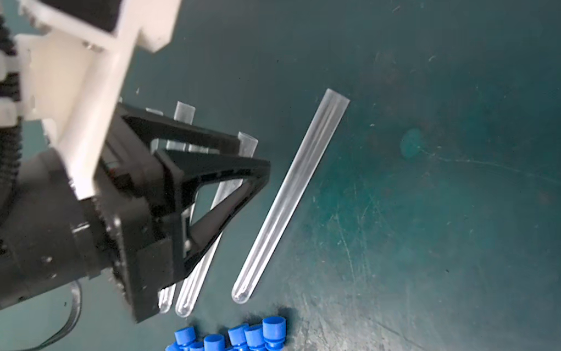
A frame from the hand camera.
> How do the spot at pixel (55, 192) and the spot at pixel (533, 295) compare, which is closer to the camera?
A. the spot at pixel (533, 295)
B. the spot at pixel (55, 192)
B. the spot at pixel (55, 192)
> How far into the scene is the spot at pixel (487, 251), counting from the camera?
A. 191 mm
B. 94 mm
A. 191 mm
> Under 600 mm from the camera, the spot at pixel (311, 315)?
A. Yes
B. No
A. Yes
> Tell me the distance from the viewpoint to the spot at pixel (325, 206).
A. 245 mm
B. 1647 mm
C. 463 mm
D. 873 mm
A. 245 mm
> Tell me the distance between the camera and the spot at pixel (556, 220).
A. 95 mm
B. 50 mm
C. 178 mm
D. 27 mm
C. 178 mm
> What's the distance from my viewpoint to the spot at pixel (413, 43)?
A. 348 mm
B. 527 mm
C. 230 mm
C. 230 mm
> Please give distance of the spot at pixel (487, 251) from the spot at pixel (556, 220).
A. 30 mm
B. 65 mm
A. 30 mm
